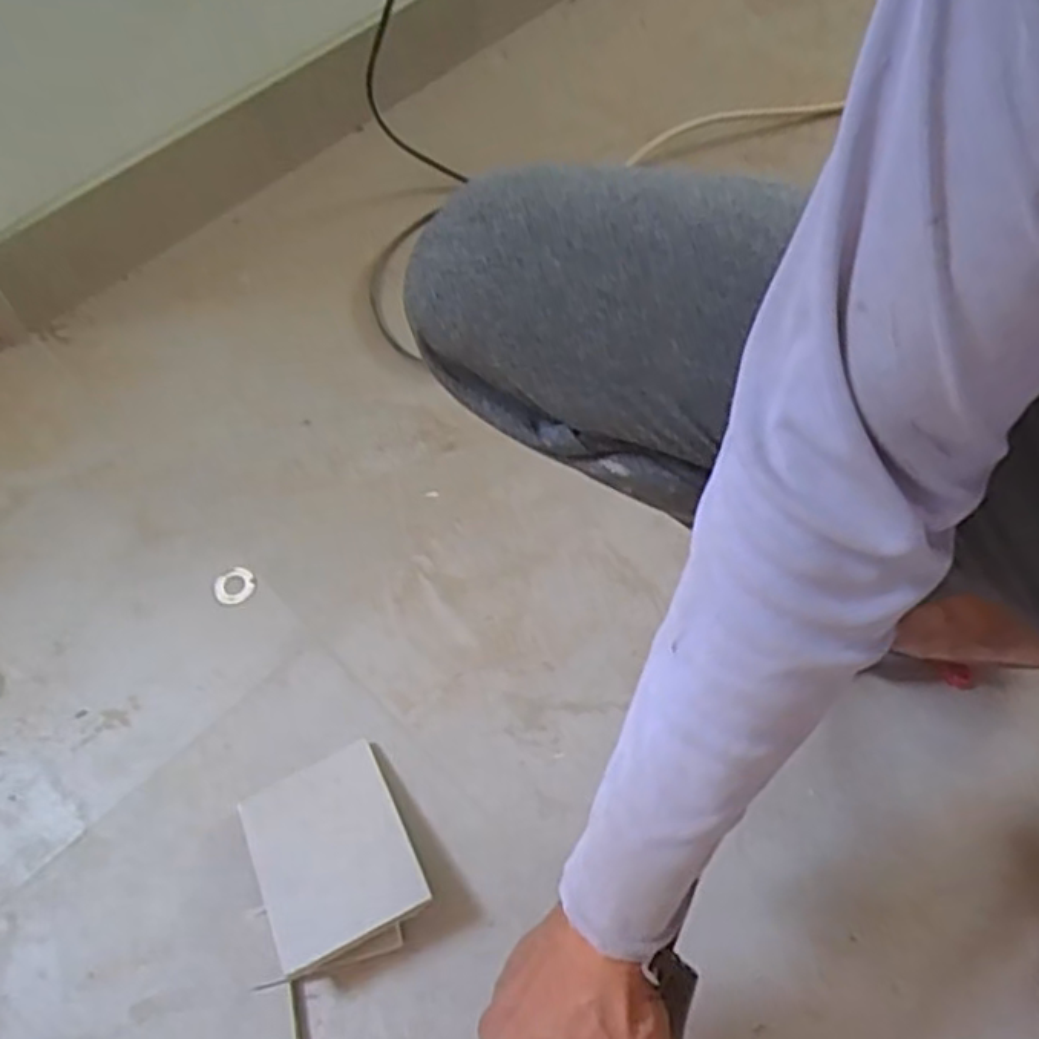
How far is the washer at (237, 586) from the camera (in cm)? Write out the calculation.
Edge pixels: (213, 586), (256, 586)
Physical span ~ 3.3 cm
Span in pixels = 256 - 213 = 43 px
Focal length ~ 860 px
Distance from the camera = focal length * physical span / span in pixels = 860 * 3.3 / 43 = 66.0 cm
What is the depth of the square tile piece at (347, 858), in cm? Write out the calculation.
Edge pixels: (285, 776), (356, 947)
Physical span ~ 11.7 cm
Span in pixels = sqrt((356 - 285)**2 + (947 - 776)**2) = 185 px
Distance from the camera = focal length * physical span / span in pixels = 860 * 11.7 / 185 = 54.4 cm
